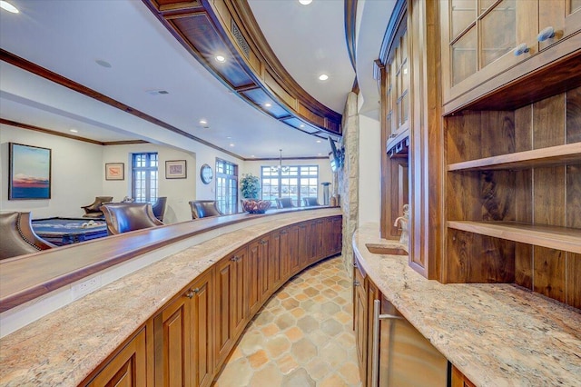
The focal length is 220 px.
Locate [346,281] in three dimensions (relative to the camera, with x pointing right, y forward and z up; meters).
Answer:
(0.84, 3.29, -1.32)

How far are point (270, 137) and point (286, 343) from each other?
5.00m

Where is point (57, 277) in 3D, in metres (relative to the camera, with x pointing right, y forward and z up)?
(-0.86, 0.80, -0.31)

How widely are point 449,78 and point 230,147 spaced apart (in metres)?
7.11

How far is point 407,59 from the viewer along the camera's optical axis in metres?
1.32

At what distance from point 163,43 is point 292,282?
331 centimetres

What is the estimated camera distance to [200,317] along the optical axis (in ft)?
4.16

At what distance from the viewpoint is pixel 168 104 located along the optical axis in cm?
379

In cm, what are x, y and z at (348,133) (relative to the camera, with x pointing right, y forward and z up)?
(91, 343, 94)

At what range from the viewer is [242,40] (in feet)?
6.70

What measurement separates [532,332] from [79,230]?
4.95 meters

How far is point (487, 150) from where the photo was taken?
1.01 metres

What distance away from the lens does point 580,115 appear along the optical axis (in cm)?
75

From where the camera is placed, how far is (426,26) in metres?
1.06

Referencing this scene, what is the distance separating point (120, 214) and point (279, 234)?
175cm

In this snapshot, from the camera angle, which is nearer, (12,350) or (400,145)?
(12,350)

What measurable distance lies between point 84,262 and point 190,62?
2377 mm

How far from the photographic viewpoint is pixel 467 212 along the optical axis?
101 cm

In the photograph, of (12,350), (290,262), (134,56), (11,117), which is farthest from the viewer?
(11,117)

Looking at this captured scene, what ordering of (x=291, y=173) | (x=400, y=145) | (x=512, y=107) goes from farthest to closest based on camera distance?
(x=291, y=173)
(x=400, y=145)
(x=512, y=107)

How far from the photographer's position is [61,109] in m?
3.08

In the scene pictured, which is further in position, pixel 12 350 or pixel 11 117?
pixel 11 117
